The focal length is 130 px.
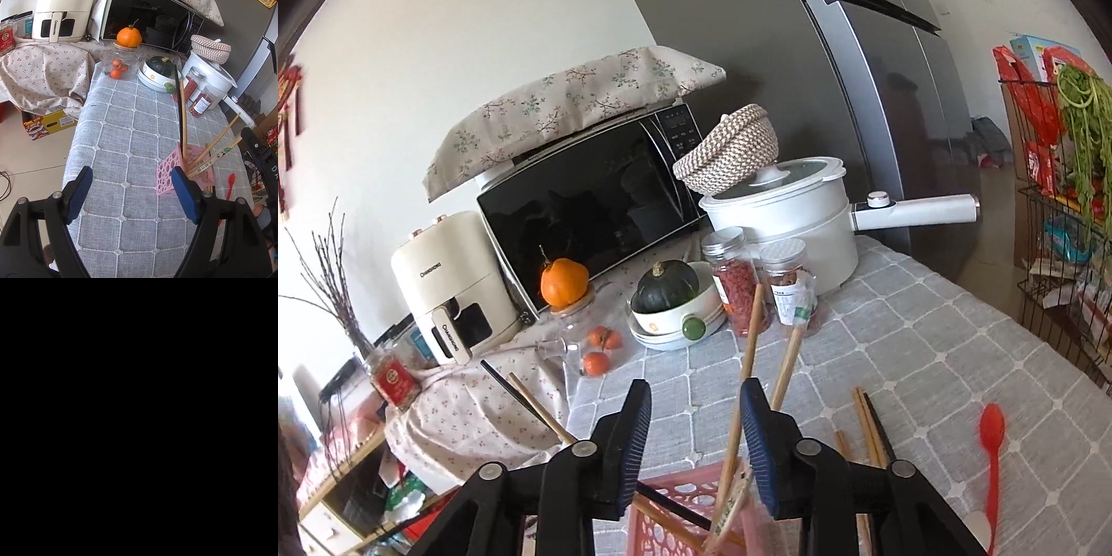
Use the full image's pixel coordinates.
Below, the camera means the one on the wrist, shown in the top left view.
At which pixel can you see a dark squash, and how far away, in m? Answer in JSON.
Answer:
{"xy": [159, 66], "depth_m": 0.402}

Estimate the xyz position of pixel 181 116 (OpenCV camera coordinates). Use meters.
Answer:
(0.060, -0.032, 0.176)

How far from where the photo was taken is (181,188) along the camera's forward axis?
92mm

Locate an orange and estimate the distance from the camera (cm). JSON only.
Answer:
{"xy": [129, 36], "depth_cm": 30.4}

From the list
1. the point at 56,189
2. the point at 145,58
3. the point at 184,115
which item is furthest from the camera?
the point at 145,58

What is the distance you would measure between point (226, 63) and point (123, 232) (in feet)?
2.744

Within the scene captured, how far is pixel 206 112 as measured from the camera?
19.65 inches

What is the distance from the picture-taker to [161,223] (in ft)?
0.726

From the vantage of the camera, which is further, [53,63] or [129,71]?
[129,71]

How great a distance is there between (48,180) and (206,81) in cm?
74.2

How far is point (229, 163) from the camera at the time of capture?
38.2 centimetres

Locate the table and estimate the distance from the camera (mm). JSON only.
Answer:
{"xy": [120, 132], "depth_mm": 311}

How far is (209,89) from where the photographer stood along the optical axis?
372 mm

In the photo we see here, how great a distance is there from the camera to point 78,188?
7.9cm

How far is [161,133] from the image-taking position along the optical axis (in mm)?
353

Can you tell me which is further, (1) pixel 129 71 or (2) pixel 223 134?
(1) pixel 129 71

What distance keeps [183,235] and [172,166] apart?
0.164 metres

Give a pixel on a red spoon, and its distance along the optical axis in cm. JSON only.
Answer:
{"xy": [231, 186], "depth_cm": 32.0}

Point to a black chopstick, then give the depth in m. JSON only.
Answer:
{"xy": [178, 96], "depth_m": 0.161}

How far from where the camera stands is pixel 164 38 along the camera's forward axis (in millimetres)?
449

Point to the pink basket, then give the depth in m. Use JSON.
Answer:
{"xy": [166, 173], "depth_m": 0.238}

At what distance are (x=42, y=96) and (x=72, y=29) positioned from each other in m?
0.298

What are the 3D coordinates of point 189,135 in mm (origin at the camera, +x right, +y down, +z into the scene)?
(155, -11, 387)
